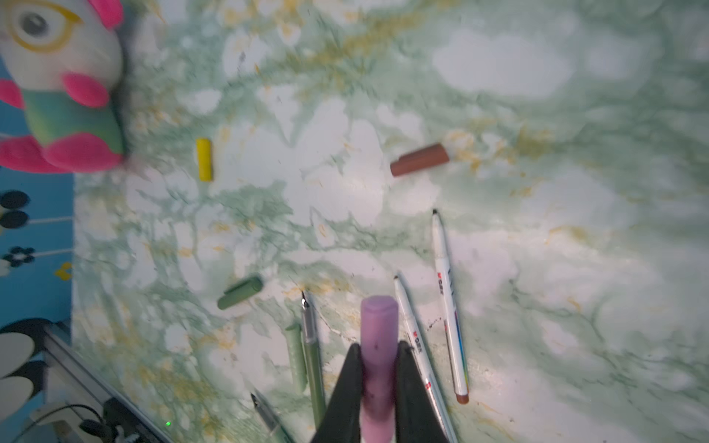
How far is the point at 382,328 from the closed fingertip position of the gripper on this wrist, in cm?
2.4

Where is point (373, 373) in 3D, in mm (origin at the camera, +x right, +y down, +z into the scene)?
(-1, 47, 79)

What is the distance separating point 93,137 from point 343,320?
344mm

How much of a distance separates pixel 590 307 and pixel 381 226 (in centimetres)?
14.3

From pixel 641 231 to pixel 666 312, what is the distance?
0.046 metres

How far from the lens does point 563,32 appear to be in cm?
14.9

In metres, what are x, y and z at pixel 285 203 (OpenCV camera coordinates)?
(-0.084, -0.010, 0.233)

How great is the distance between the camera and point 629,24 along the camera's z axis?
0.138 m

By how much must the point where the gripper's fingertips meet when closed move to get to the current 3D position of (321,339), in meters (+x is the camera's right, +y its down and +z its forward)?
(-0.048, 0.057, 0.134)

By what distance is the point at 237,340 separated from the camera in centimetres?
26.9

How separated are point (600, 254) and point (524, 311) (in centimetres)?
5.5

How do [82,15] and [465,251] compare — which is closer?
[465,251]

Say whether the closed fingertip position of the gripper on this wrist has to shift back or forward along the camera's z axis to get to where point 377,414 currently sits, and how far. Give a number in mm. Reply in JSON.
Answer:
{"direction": "back", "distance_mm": 35}

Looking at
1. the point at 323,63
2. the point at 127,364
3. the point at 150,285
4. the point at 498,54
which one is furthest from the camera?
the point at 127,364

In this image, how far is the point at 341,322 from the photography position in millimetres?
219

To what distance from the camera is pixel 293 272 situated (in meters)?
0.234

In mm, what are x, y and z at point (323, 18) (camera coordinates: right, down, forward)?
(-43, -154, 206)

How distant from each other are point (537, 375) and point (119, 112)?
0.516 metres

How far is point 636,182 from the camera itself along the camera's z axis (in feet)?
0.465

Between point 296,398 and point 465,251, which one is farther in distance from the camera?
point 296,398

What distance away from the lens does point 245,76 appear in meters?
0.240

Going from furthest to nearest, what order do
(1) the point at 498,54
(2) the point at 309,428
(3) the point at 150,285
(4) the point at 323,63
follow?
(3) the point at 150,285
(2) the point at 309,428
(4) the point at 323,63
(1) the point at 498,54

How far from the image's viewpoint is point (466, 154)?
173mm

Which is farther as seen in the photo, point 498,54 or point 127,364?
point 127,364

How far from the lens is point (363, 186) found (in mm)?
203

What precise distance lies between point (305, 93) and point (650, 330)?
28.4 cm

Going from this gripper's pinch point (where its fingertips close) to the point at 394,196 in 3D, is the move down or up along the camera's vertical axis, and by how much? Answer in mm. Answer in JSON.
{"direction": "up", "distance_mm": 64}
